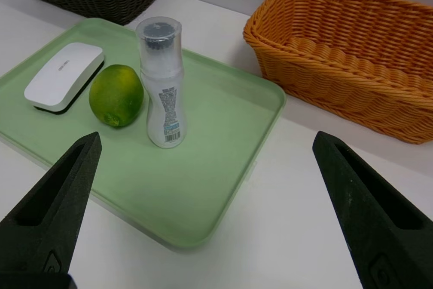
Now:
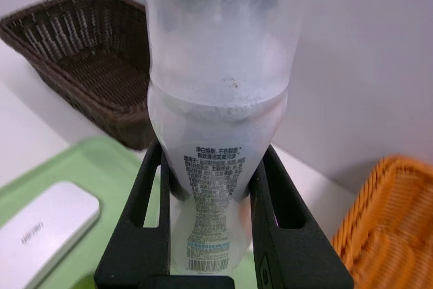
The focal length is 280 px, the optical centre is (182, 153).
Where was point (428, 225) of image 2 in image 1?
[323, 24]
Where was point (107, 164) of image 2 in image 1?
[101, 36]
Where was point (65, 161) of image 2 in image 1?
[69, 39]
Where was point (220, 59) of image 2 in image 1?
out of view
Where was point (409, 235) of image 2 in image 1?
[314, 37]
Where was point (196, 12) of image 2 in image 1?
out of view
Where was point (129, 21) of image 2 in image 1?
out of view
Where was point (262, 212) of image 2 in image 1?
on the gripper
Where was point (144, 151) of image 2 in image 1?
[126, 23]
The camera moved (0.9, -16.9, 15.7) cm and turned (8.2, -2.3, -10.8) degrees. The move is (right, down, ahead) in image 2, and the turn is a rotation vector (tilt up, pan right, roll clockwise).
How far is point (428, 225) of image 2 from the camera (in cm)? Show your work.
Match in image 1: (323, 24)
Lens distortion: small
With the camera's turn undone = (323, 24) rotated by (-8.2, 2.3, 10.8) degrees = (348, 96)
Shift in y = 96 - 225 = -129 px
Pixels from centre = 96 - 153 = -57 px
Depth = (focal length × move down - pixels from centre × move ahead) / shift = (280 × (-16.9) - (-57) × 15.7) / (-129) = (-4732 - (-894.9)) / (-129) = -3837.1 / (-129) = 29.7 cm
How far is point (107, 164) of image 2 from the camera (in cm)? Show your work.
Match in image 1: (101, 36)
Lens distortion: small
With the camera's turn undone = (101, 36) rotated by (-8.2, 2.3, 10.8) degrees = (135, 70)
Shift in y = 70 - 164 = -94 px
Pixels from centre = 70 - 153 = -83 px
Depth = (focal length × move down - pixels from centre × move ahead) / shift = (280 × (-16.9) - (-83) × 15.7) / (-94) = (-4732 - (-1303.1)) / (-94) = -3428.9 / (-94) = 36.5 cm
